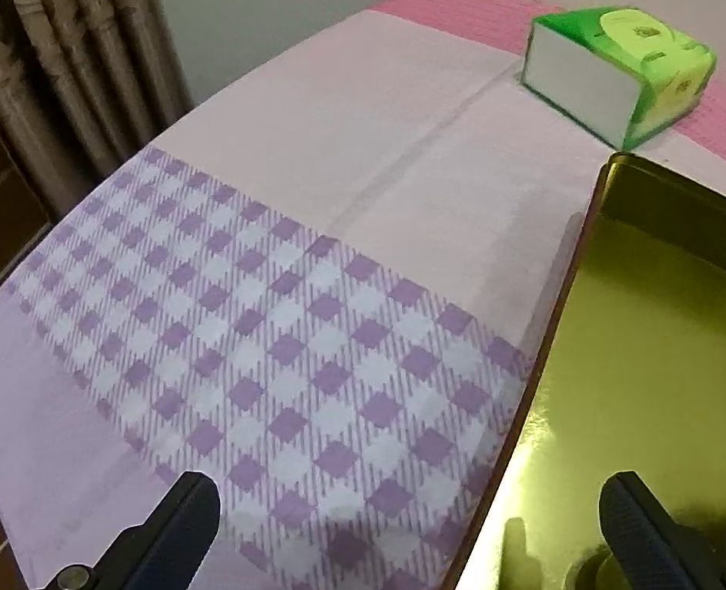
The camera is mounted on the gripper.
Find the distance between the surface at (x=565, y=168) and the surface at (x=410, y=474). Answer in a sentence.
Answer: Measured point to point, the surface at (x=565, y=168) and the surface at (x=410, y=474) are 20.1 centimeters apart.
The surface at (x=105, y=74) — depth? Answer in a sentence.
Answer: Looking through the camera, the surface at (x=105, y=74) is about 81.7 centimeters away.
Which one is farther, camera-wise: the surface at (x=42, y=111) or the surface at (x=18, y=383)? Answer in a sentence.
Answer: Out of the surface at (x=42, y=111) and the surface at (x=18, y=383), the one further from the camera is the surface at (x=42, y=111).
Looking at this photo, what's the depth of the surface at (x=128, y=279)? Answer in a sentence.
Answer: In this image, the depth of the surface at (x=128, y=279) is roughly 23.7 centimeters.
